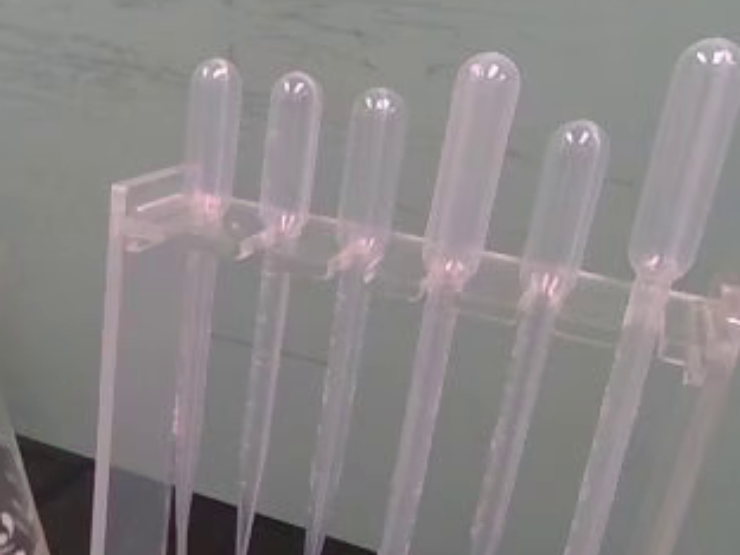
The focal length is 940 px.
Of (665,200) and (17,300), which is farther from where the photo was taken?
(17,300)

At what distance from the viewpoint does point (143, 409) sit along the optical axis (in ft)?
0.900

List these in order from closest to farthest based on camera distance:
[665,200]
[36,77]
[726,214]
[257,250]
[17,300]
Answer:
[665,200] → [257,250] → [726,214] → [36,77] → [17,300]

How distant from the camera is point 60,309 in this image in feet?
2.535

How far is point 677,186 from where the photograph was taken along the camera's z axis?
0.220 m

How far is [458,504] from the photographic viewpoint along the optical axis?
661 mm

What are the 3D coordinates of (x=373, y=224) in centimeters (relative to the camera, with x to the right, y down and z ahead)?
(0.0, -1.3, 23.5)

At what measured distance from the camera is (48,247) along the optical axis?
2.498ft

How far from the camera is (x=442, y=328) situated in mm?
242

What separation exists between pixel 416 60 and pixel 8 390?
1.528 feet

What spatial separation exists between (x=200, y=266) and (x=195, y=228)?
12 mm

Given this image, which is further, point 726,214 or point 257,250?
point 726,214

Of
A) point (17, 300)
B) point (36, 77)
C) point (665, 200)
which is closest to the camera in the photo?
point (665, 200)

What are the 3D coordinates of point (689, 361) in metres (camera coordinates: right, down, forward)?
(0.073, 0.020, 0.224)

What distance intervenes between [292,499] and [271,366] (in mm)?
458

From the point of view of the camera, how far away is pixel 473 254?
0.765 ft

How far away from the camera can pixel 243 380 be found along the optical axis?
65.7 cm

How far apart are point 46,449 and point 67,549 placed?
0.089 meters

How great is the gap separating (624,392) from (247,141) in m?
0.486

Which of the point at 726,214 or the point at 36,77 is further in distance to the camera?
the point at 36,77

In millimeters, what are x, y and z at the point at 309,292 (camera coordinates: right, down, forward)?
(-43, 12, 652)

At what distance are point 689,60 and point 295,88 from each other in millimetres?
88

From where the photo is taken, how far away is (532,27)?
0.609 metres
